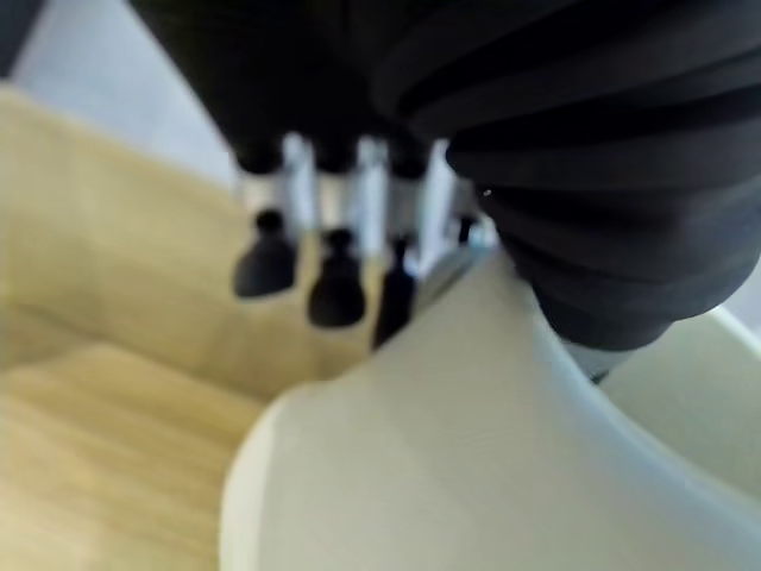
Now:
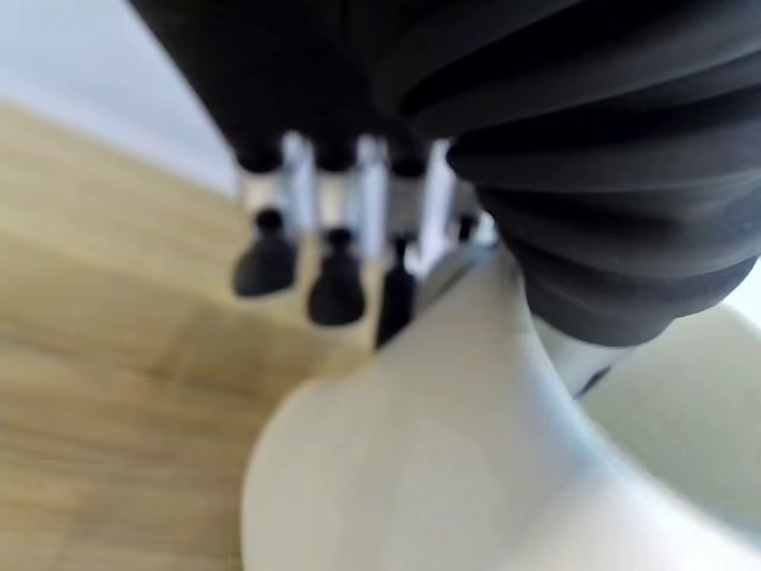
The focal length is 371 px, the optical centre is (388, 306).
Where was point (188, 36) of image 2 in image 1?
on the gripper
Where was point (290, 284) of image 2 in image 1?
on the gripper
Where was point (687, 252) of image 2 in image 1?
on the gripper
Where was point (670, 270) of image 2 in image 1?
on the gripper
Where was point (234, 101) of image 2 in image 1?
on the gripper
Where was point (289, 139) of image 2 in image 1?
on the gripper
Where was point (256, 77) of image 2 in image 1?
on the gripper
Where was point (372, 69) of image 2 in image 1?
on the gripper
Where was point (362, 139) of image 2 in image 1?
on the gripper
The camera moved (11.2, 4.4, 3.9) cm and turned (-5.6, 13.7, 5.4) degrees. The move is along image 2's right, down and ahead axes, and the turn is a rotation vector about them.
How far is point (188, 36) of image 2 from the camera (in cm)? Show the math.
In image 1: it moves with the camera, so can't triangulate
Depth ≈ 6.7 cm
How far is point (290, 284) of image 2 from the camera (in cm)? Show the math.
In image 1: it moves with the camera, so can't triangulate
Depth ≈ 13.2 cm
